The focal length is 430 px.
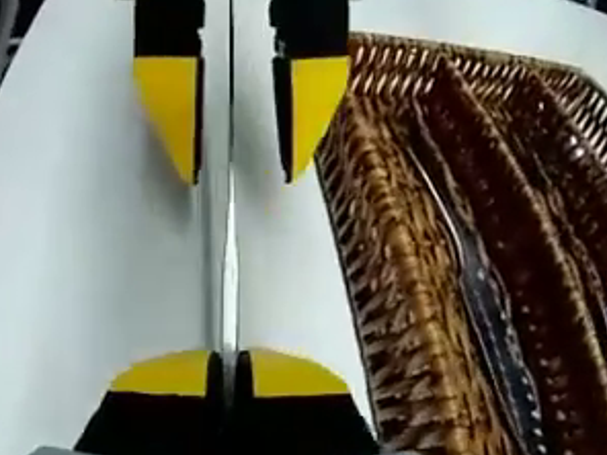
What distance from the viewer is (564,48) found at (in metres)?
0.448

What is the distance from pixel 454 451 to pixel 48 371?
0.149 meters

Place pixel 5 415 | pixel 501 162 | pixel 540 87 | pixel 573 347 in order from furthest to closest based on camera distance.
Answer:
pixel 540 87, pixel 501 162, pixel 573 347, pixel 5 415

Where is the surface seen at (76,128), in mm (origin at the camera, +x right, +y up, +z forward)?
(-127, 54, 215)

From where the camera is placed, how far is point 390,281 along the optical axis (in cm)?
15.9

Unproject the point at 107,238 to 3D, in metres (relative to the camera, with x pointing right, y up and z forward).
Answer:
(-0.088, -0.007, 0.184)

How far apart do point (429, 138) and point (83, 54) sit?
240mm

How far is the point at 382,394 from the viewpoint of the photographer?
16.2 centimetres

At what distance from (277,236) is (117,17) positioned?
0.738 ft

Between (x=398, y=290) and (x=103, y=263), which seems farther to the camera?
(x=103, y=263)

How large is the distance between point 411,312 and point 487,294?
0.262 ft

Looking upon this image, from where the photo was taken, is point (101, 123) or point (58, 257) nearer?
point (58, 257)

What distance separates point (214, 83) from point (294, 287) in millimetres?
146

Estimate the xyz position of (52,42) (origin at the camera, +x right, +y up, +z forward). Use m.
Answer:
(-0.180, 0.132, 0.255)

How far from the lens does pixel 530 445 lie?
16.0cm

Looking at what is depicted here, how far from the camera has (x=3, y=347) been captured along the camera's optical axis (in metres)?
0.143

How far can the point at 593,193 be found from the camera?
0.759ft

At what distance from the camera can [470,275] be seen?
0.679 feet

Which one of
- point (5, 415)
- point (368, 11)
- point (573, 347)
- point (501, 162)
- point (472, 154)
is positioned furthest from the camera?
point (368, 11)

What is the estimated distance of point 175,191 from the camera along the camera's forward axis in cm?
20.7

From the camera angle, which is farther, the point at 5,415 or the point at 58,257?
the point at 58,257

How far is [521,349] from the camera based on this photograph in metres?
0.187

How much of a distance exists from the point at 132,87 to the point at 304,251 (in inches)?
5.86
